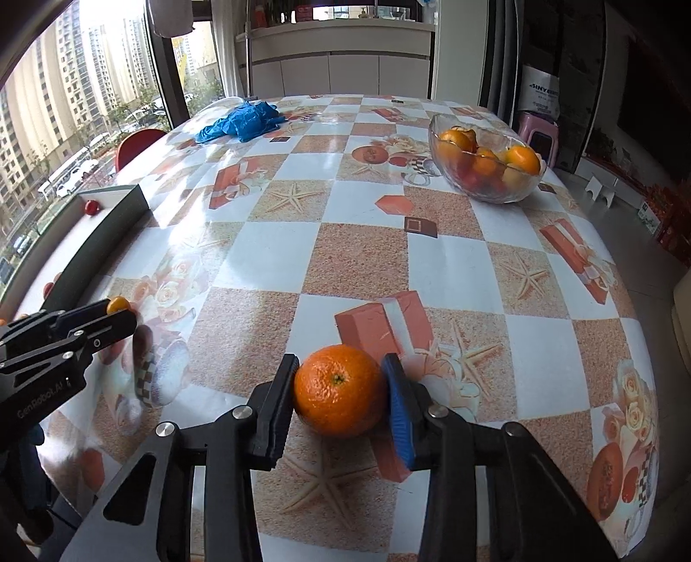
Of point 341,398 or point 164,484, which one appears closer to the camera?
point 164,484

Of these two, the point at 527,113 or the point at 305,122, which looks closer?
the point at 305,122

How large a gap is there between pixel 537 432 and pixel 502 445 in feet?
0.229

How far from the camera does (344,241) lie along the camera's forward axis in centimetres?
18.1

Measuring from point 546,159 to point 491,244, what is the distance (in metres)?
1.729

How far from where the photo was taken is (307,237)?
0.610 feet

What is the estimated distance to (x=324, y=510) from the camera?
0.287ft

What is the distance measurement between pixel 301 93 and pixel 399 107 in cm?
125.4

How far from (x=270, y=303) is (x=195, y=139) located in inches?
16.04

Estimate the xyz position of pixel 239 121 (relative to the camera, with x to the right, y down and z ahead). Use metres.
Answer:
(-0.149, -0.261, 0.316)

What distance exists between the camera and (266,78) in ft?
3.780

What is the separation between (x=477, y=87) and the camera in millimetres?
945

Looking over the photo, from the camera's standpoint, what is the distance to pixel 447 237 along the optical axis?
182mm

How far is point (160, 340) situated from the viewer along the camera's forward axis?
0.461ft

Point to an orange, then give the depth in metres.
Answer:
(340, 390), 0.092 metres

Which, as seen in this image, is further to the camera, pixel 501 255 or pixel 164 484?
pixel 501 255

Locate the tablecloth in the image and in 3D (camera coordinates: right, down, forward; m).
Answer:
(362,256), at (0.016, -0.026, 0.173)

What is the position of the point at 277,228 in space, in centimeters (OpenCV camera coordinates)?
(-4.6, -5.1, 19.4)

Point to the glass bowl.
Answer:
(496, 190)

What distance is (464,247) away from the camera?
0.577ft
